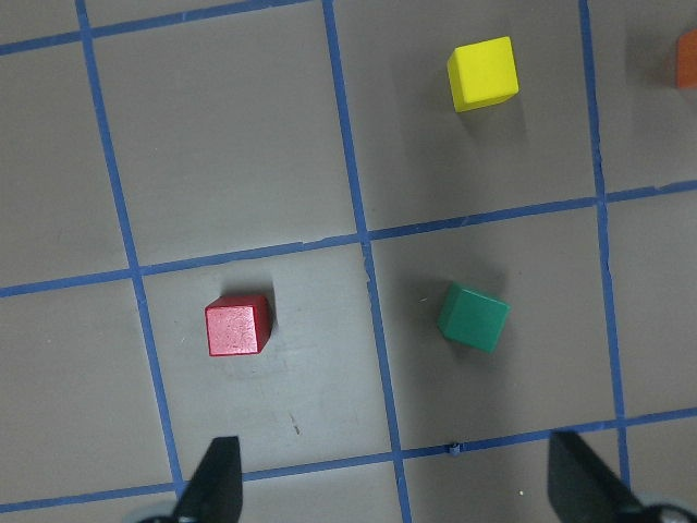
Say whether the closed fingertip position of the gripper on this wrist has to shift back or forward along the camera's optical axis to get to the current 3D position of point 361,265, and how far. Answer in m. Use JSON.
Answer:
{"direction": "forward", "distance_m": 0.356}

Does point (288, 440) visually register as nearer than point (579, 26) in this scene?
No

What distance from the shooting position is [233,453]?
0.451ft

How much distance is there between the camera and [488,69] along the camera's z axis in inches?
17.41

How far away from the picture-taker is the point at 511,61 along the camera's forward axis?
0.442 meters

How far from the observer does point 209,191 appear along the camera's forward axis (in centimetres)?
50.8

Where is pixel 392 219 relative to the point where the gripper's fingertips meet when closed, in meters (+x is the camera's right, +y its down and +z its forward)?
(0.028, -0.100, 0.350)

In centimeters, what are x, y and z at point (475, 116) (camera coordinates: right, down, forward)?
(12.0, -14.2, 49.6)

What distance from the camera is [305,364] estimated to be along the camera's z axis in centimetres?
53.1

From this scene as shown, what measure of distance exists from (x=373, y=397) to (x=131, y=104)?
1.266ft

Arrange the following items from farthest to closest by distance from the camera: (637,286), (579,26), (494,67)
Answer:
(637,286), (579,26), (494,67)

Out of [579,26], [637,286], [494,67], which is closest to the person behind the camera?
[494,67]

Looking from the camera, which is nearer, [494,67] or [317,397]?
[494,67]

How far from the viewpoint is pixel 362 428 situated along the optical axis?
53.8cm

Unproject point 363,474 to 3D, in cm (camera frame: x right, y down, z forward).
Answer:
(1.1, 23.1, 54.5)

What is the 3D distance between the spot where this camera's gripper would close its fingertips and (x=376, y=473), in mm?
421

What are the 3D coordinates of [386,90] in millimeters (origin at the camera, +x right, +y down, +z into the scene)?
(32, -166, 494)

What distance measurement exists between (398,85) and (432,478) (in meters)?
0.413

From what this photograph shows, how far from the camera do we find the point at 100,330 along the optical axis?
527 mm

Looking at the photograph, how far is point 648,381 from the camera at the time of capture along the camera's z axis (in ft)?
1.737

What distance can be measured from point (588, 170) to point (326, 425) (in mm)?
376

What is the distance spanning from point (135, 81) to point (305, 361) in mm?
328

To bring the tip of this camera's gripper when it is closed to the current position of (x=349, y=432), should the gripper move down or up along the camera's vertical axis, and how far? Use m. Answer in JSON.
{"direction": "down", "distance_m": 0.125}

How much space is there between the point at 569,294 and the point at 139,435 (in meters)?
0.478

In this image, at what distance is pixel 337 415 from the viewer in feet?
1.762

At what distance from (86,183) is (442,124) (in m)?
0.362

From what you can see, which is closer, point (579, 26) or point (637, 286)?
point (579, 26)
